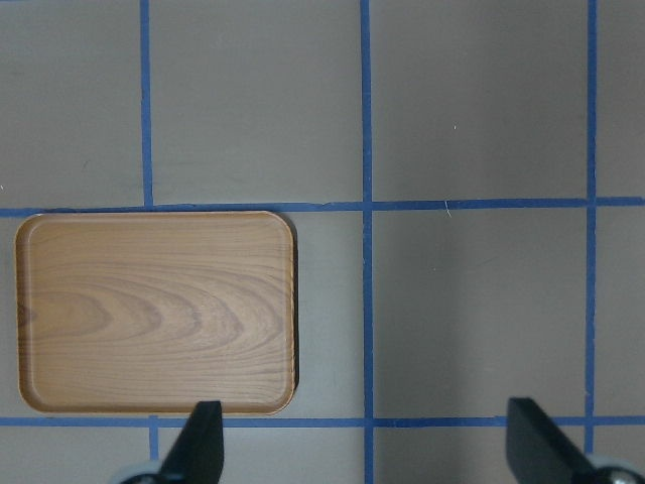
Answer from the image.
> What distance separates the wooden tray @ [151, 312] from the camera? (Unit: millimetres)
523
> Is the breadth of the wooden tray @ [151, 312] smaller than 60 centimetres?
yep
